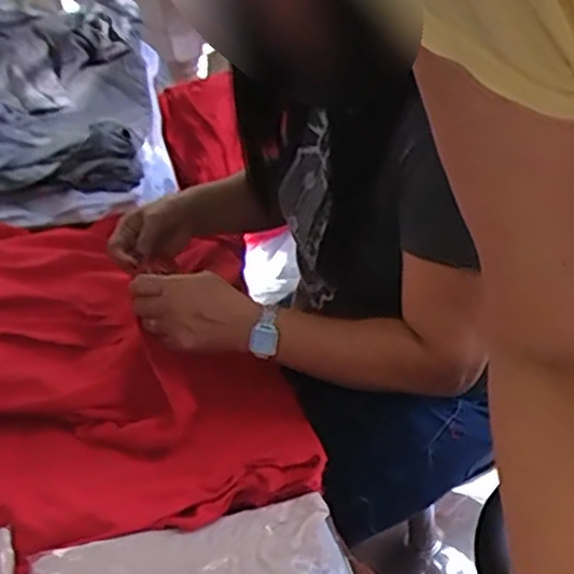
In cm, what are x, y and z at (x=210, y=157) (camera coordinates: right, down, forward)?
(-12.9, -21.9, 130.4)

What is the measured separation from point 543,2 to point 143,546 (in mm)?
554

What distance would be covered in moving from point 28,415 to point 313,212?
1.214 feet

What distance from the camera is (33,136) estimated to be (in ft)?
3.708

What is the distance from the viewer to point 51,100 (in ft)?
4.090

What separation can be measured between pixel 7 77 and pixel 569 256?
1161 millimetres

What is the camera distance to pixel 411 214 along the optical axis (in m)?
0.696

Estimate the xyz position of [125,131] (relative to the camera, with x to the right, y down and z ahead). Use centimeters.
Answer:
(-22.7, -21.6, 108.5)

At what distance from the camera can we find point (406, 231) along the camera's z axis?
0.704 meters

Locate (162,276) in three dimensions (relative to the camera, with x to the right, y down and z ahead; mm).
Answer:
(-127, -9, 762)

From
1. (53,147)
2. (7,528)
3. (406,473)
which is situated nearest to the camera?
(7,528)

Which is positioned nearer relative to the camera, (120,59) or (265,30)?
(265,30)

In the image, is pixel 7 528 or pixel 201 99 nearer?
pixel 7 528

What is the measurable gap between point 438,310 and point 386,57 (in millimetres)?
239

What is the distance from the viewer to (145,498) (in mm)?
664

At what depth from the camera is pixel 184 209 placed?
87.8 cm

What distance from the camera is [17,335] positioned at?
81.5 cm

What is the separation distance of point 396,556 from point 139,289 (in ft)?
2.585

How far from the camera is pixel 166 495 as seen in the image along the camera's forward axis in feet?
2.182

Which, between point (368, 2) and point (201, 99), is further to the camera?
point (201, 99)

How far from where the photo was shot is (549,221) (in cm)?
28.9

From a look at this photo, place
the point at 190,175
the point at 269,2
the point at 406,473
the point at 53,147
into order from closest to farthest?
the point at 269,2 < the point at 406,473 < the point at 53,147 < the point at 190,175

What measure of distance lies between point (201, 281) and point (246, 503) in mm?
237
